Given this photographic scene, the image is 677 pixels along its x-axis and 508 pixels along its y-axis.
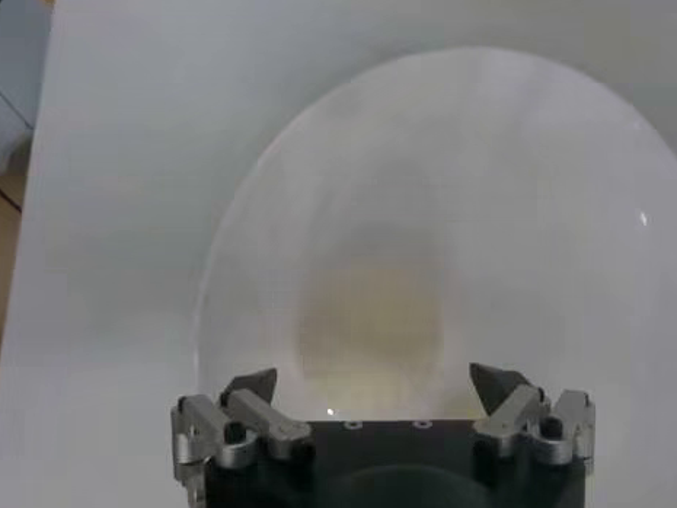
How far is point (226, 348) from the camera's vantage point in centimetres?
24.2

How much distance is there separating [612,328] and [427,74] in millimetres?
192

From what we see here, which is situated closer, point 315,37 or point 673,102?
point 315,37

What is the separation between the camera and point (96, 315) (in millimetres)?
247

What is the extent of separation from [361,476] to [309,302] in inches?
5.13

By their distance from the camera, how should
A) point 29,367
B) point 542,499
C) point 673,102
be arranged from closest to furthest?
point 542,499, point 29,367, point 673,102

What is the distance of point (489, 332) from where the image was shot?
280 mm

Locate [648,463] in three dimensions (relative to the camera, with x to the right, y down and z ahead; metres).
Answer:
(0.198, 0.134, 0.293)

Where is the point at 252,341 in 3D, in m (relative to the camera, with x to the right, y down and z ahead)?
(-0.044, 0.045, 0.249)

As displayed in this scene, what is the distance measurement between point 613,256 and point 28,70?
0.786 m

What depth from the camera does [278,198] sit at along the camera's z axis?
0.789 feet

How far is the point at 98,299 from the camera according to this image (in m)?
0.247

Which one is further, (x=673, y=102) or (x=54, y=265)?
(x=673, y=102)

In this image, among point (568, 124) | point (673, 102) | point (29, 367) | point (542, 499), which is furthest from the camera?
point (673, 102)

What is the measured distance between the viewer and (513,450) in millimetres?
150

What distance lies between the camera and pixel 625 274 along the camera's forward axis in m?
0.289

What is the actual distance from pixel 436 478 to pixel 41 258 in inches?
8.47

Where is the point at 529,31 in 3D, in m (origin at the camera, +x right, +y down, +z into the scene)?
(0.114, -0.133, 0.284)

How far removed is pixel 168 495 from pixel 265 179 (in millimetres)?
176

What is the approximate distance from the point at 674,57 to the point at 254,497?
0.351m

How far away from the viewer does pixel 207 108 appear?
0.254 meters

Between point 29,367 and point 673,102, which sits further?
point 673,102

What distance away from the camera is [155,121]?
0.250 m
